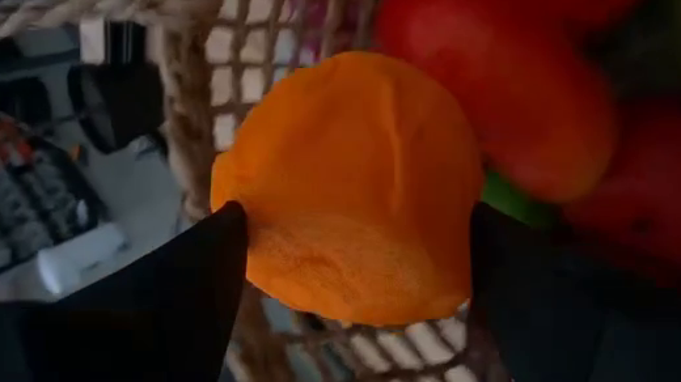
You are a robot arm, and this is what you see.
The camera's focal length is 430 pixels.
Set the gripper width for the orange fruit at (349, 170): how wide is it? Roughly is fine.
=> My estimate is 70 mm.
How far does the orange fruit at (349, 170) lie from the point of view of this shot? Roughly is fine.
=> Depth: 105 mm.
